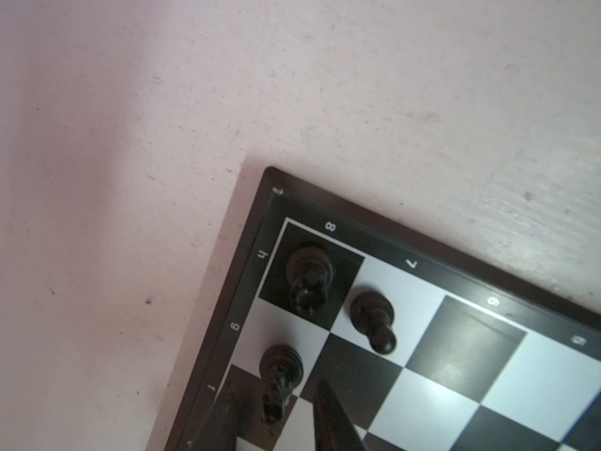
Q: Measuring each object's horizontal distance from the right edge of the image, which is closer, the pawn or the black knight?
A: The pawn.
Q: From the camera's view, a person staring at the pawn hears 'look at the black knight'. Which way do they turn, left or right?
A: Left.
